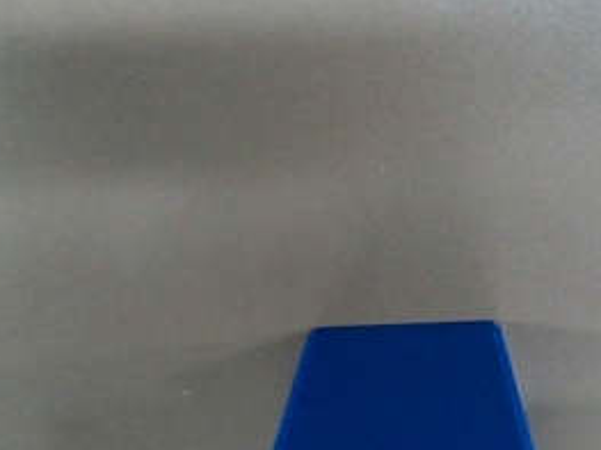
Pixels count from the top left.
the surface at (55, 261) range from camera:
0.21 m
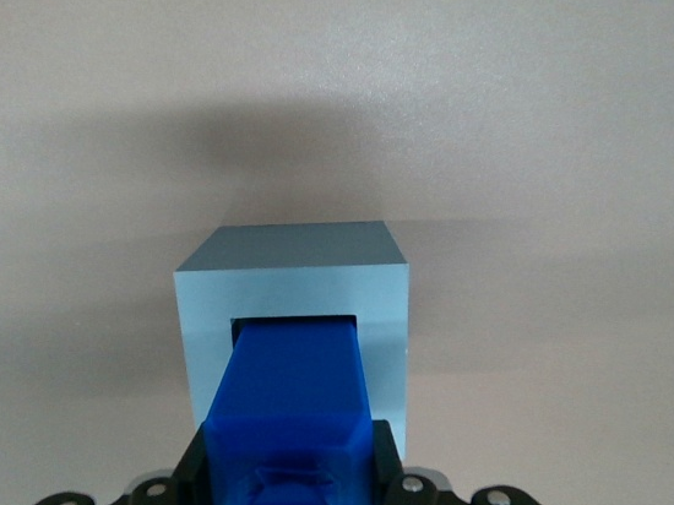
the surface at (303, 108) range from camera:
0.24 m
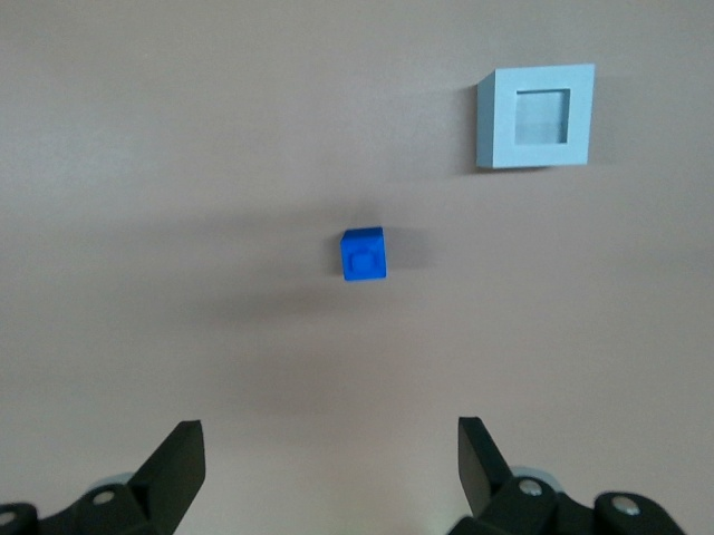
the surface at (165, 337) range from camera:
0.57 m
